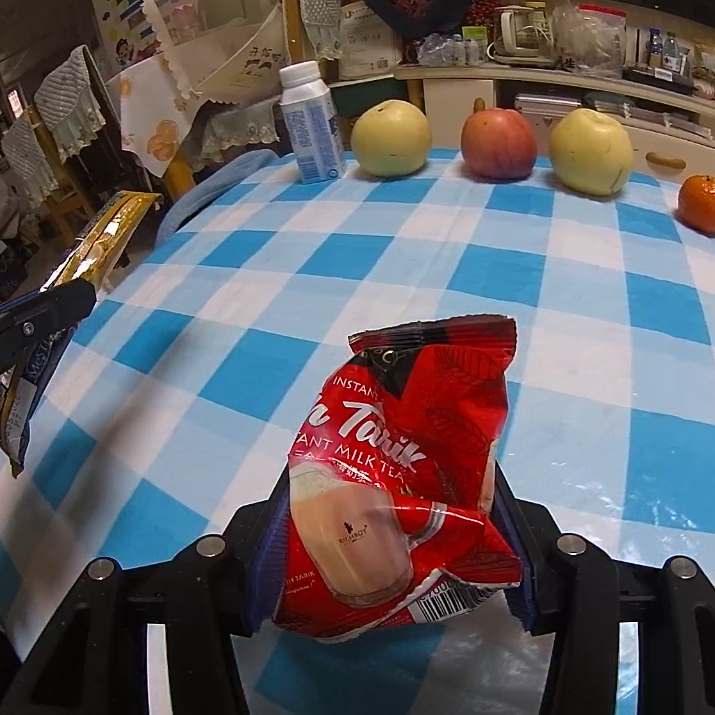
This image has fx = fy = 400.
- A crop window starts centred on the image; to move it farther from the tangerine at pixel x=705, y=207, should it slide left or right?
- Left
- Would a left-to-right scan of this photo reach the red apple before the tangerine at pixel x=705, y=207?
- Yes
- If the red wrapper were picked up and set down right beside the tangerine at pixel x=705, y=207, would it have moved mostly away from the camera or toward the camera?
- Away from the camera
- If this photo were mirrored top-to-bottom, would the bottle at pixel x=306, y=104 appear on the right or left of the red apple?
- Left
